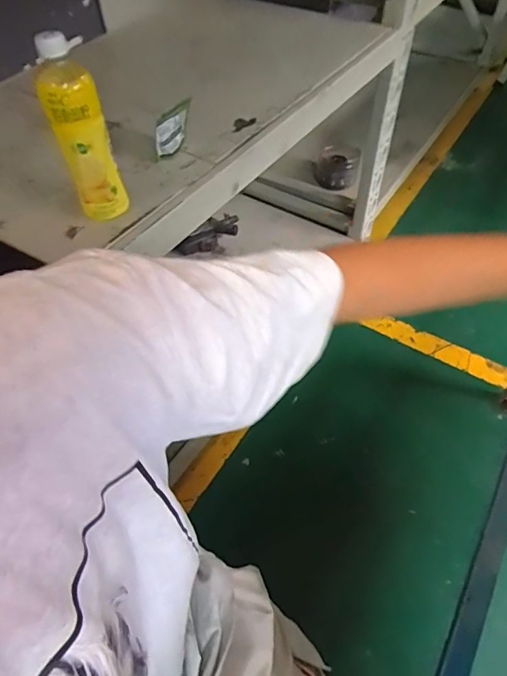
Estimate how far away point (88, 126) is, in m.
0.512
